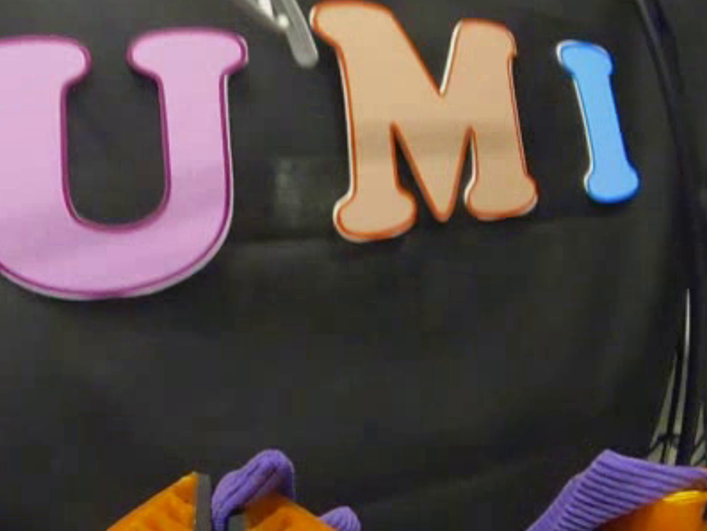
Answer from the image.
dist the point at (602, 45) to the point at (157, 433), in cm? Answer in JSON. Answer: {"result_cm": 92.8}
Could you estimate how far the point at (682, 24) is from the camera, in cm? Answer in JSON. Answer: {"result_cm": 96.8}
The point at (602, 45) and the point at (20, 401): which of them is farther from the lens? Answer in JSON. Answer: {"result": "point at (602, 45)"}
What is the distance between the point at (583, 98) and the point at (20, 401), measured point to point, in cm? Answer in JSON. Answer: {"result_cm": 84.7}
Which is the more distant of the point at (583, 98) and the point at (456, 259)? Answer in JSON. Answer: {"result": "point at (583, 98)"}
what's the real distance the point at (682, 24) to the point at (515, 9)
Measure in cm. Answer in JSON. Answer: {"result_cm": 54.9}
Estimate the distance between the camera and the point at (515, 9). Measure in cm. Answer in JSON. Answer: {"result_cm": 74.1}
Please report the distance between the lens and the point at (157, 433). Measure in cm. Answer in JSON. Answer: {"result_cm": 50.2}
